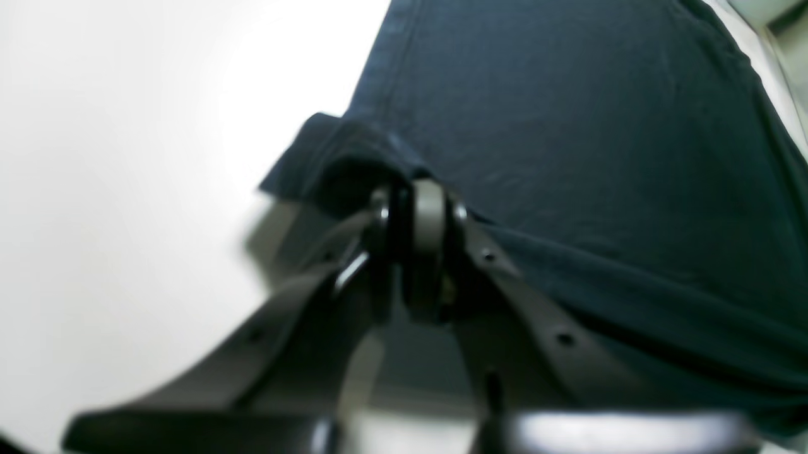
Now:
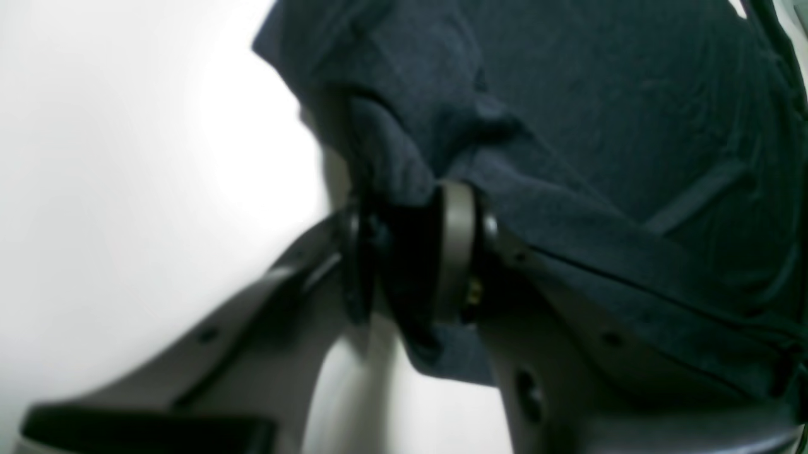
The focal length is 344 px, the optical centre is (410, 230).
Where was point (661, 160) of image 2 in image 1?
[621, 50]
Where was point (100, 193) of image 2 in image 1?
out of view
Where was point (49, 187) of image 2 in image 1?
out of view
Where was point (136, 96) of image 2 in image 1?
out of view
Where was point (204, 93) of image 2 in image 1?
out of view
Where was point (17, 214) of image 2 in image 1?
out of view
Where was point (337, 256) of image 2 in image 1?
on the gripper
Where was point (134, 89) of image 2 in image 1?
out of view
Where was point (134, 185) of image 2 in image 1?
out of view
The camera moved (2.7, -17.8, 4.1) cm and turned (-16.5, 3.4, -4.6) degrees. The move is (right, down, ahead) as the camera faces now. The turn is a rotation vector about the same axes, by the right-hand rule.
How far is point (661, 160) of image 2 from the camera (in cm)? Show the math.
Match in image 1: (621, 50)
Lens distortion: small
Corrected for the turn = (621, 50) rotated by (16.5, -3.4, 4.6) degrees = (656, -70)
Parallax in y = -70 − 160 = -230 px
Pixels from centre = -70 − 230 = -300 px
Depth = (focal length × move down − pixels from centre × move ahead) ÷ parallax = (344 × (-17.8) − (-300) × 4.1) ÷ (-230) = (-6123.2 − (-1230)) ÷ (-230) = -4893.2 ÷ (-230) = 21.3 cm
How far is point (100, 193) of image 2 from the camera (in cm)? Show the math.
Match in image 1: out of view, so can't triangulate
Depth ≈ 9.5 cm
